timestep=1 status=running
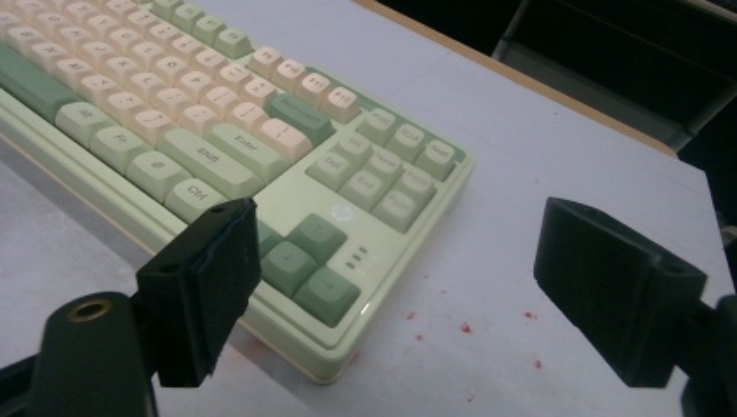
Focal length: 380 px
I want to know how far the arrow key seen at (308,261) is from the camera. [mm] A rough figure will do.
148 mm
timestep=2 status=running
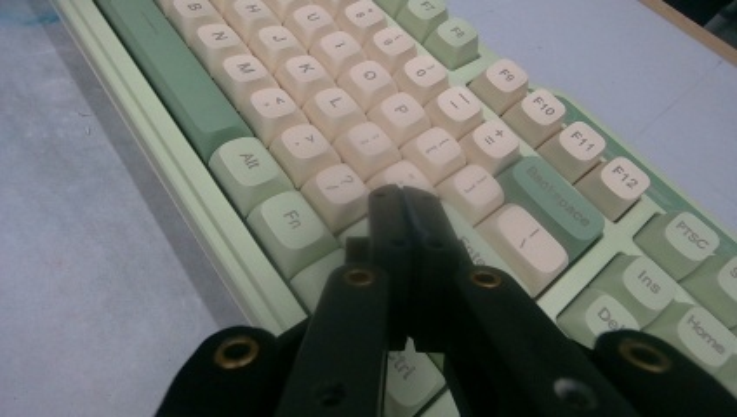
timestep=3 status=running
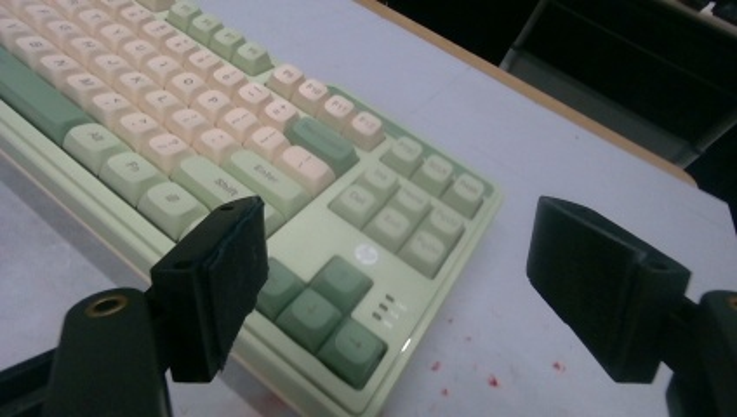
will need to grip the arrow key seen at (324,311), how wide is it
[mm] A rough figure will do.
17 mm
